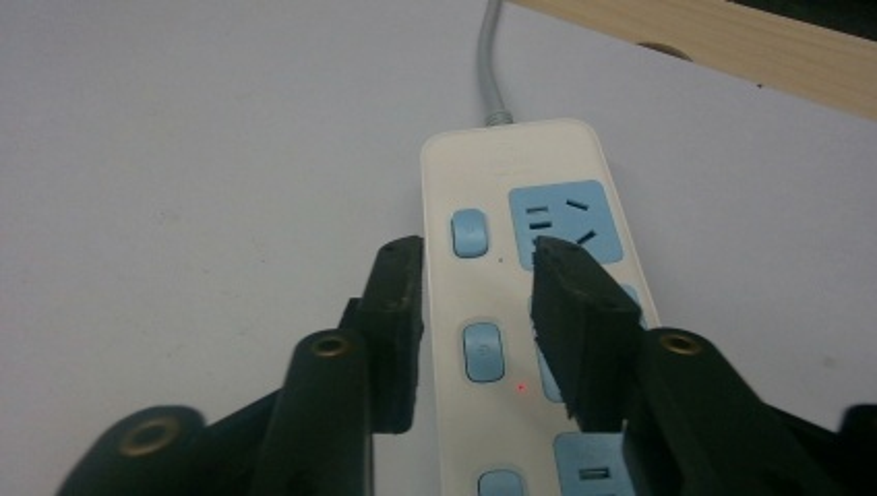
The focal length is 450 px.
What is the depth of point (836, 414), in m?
0.146
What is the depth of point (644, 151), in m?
0.206
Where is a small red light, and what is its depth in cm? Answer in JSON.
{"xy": [522, 389], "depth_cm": 13.1}
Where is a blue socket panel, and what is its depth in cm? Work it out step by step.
Position in the image: (567, 220)
Opposite edges: (516, 230), (613, 220)
Apparent size = √((613 - 516)² + (230 - 220)²) = 98 px
Real size ≈ 3.3 cm
Distance from the camera = focal length × real size / apparent size = 450 × 3.3 / 98 = 15.2 cm
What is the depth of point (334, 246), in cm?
19.6
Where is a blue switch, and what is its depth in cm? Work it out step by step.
Position in the image: (482, 348)
Opposite edges: (484, 323), (484, 381)
Apparent size = 381 - 323 = 58 px
Real size ≈ 1.8 cm
Distance from the camera = focal length × real size / apparent size = 450 × 1.8 / 58 = 14.0 cm
